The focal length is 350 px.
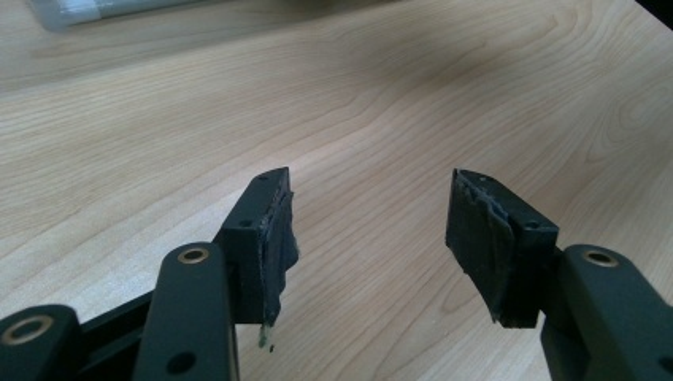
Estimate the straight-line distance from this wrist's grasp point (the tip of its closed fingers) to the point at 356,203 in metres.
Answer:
0.075

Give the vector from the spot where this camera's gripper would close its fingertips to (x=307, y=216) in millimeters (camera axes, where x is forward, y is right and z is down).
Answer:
(63, -25, 11)

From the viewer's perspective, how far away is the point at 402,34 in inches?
10.74

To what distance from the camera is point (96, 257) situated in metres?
0.139

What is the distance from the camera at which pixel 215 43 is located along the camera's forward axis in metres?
0.211

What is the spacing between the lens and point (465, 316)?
0.173 meters

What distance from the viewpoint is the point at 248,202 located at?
3.28 inches

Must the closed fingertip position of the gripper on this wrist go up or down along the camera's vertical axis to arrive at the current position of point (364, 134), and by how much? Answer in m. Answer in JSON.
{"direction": "up", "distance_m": 0.037}

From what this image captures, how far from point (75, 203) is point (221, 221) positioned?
6.0cm

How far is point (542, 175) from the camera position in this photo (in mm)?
241

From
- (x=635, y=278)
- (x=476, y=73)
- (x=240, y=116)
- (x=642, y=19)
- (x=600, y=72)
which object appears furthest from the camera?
(x=642, y=19)

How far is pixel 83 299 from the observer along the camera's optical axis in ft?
0.429

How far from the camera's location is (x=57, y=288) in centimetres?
13.0

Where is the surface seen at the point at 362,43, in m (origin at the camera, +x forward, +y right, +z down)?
(0.253, 0.019, -0.108)

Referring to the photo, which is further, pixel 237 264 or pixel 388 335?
pixel 388 335

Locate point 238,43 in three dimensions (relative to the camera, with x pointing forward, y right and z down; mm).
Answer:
(217, -62, -93)

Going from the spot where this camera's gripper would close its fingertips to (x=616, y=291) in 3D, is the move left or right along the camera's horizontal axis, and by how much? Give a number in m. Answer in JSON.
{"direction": "right", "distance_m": 0.039}

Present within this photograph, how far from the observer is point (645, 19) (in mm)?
437

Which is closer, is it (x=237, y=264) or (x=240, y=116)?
(x=237, y=264)

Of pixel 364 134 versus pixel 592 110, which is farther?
pixel 592 110

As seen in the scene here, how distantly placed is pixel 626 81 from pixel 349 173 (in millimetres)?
336

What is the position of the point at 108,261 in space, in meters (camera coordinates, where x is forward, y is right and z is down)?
(0.139, -0.093, 0.029)

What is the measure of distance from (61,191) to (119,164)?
2.5cm

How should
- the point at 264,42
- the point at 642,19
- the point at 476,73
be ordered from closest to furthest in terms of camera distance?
the point at 264,42 < the point at 476,73 < the point at 642,19

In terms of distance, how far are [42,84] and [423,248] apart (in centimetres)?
20.8

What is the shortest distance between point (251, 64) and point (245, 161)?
71 millimetres

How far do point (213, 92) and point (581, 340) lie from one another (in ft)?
0.632
